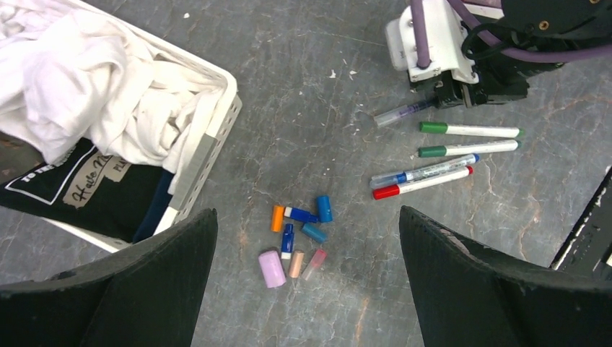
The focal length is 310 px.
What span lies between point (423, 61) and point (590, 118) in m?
0.324

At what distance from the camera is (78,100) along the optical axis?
0.831ft

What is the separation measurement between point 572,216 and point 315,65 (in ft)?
1.204

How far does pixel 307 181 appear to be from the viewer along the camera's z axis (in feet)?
1.263

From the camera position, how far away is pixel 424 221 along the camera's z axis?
117 millimetres

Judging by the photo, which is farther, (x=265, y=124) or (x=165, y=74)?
(x=265, y=124)

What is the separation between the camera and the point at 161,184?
1.041 ft

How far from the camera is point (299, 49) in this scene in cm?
39.2

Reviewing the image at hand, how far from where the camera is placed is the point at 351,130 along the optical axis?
1.269ft

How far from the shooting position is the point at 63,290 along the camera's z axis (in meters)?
0.057

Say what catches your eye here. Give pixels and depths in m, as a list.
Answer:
- white slotted basket [216,123]: 0.305 m

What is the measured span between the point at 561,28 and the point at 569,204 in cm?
30.4

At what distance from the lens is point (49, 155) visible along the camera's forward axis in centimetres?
29.0

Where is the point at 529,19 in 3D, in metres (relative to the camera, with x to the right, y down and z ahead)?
(0.123, -0.088, 0.174)

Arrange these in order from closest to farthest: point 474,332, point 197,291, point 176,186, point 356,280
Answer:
point 474,332 < point 197,291 < point 176,186 < point 356,280

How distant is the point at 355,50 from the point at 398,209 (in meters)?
0.204

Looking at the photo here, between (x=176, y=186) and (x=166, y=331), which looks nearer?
(x=166, y=331)

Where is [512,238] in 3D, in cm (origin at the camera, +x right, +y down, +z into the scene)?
(24.6, 7.8, 37.8)
